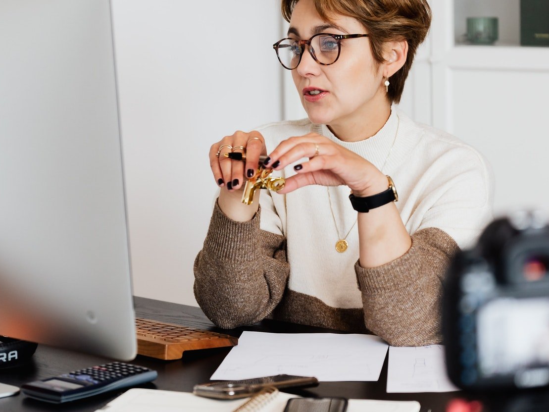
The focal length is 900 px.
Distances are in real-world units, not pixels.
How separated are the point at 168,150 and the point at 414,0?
1367 millimetres

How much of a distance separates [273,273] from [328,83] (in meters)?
0.35

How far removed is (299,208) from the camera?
168cm

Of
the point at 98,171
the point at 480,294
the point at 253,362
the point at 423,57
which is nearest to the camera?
the point at 480,294

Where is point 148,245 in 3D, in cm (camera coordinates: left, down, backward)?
(41, 13, -295)

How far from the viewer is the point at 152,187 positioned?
2.90 meters

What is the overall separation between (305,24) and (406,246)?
0.49 meters

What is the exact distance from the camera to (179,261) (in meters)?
3.04

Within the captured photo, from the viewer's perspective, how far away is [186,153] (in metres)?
2.95

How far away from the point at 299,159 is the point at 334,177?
8 cm

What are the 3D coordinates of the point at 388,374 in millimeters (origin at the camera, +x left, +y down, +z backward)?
(-145, 213, -1152)

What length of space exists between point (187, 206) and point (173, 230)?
0.09 metres

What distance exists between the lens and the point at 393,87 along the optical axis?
5.75 feet

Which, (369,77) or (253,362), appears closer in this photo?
(253,362)

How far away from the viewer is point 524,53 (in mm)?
2555

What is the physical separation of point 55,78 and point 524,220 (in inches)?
27.8

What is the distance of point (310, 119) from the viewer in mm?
1658

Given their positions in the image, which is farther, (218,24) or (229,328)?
(218,24)

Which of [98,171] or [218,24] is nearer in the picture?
[98,171]

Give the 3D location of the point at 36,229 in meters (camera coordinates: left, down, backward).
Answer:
(0.26, 0.03, -0.98)

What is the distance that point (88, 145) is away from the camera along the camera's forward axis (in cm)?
91

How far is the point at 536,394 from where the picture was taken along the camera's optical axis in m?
0.33

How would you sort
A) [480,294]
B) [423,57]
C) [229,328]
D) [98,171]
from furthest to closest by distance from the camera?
[423,57] → [229,328] → [98,171] → [480,294]
